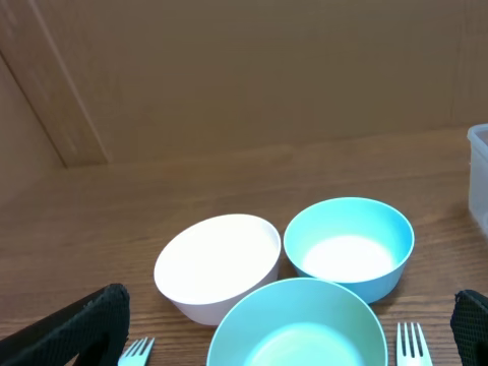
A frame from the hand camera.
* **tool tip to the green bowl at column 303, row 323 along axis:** 12.5 cm
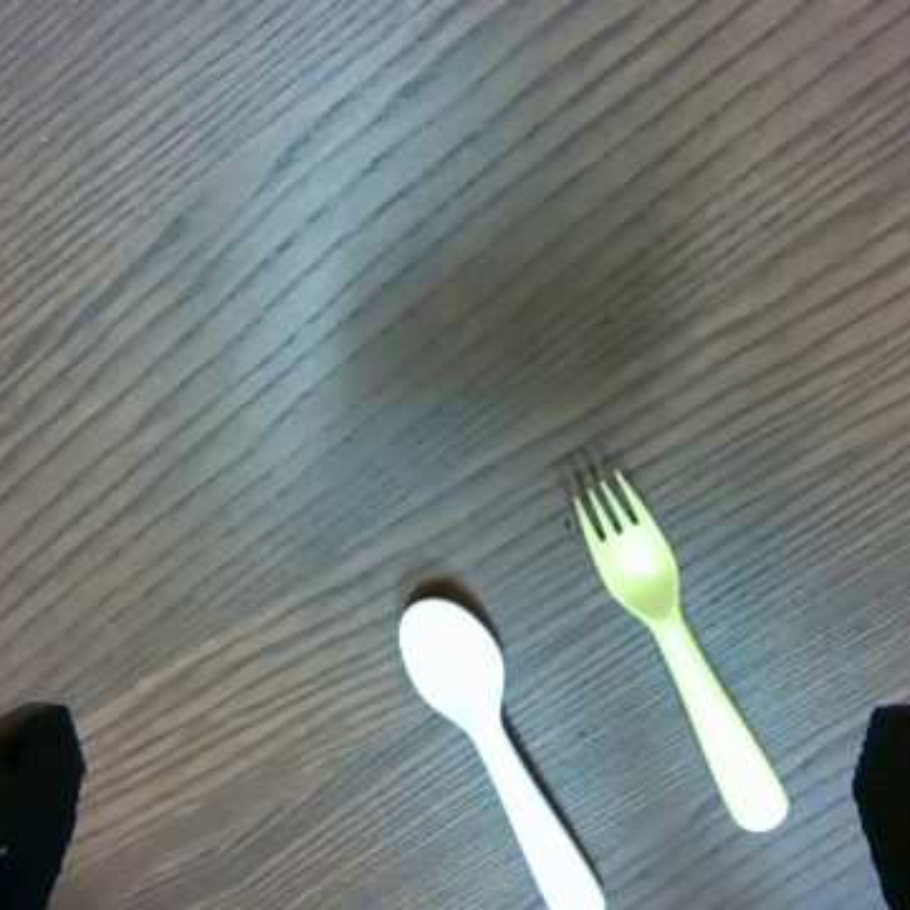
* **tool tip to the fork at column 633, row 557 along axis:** 16.9 cm
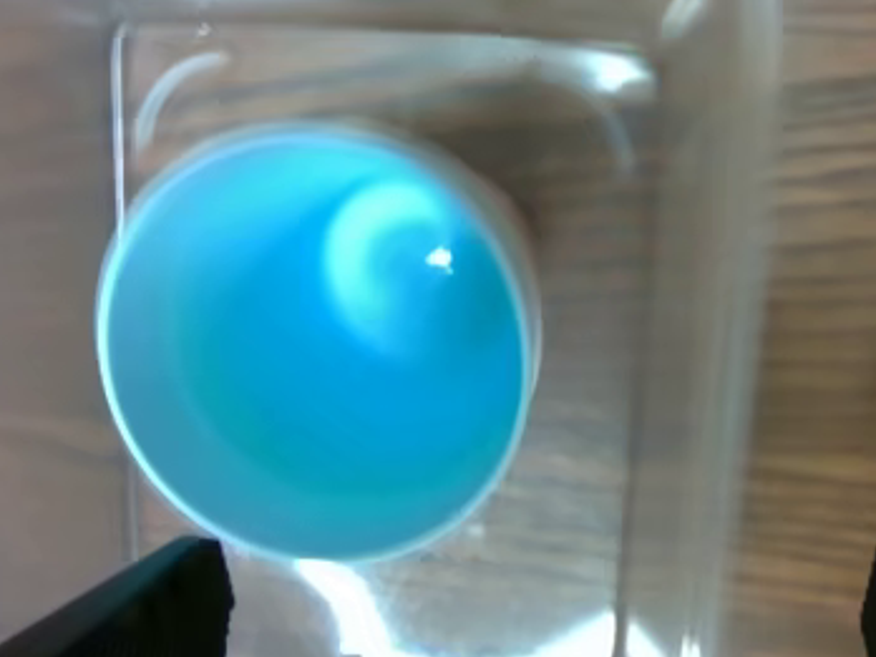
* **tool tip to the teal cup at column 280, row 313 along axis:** 9.6 cm
